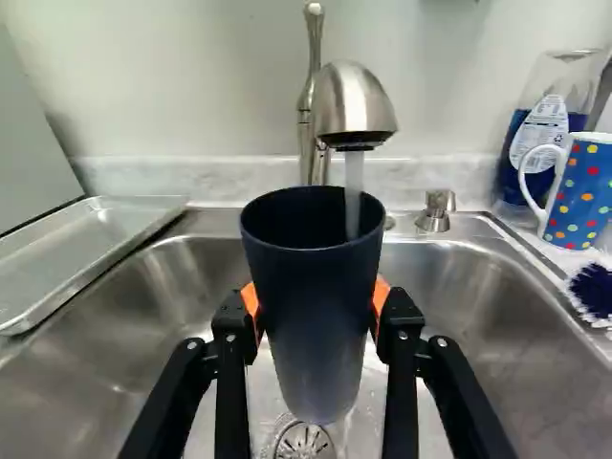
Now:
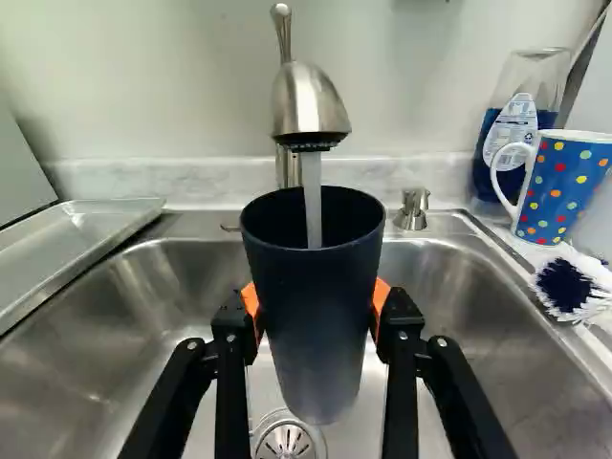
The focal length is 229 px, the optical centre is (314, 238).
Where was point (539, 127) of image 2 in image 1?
[570, 130]
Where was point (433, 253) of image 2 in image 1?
[458, 256]
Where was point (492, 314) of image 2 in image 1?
[520, 319]
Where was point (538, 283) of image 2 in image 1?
[571, 288]
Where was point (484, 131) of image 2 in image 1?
[511, 132]
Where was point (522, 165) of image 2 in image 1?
[551, 168]
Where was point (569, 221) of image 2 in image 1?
[600, 226]
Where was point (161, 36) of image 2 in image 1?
[189, 36]
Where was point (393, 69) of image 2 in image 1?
[419, 68]
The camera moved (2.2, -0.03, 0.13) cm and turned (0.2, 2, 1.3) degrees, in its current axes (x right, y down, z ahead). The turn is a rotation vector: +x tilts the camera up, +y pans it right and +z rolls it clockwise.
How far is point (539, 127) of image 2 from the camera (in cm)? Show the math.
In image 1: (570, 130)
Lens distortion: too large to triangulate
Depth by eye ≈ 32.0 cm
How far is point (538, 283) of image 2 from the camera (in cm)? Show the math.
In image 1: (571, 288)
Lens distortion: too large to triangulate
Depth by eye ≈ 23.5 cm
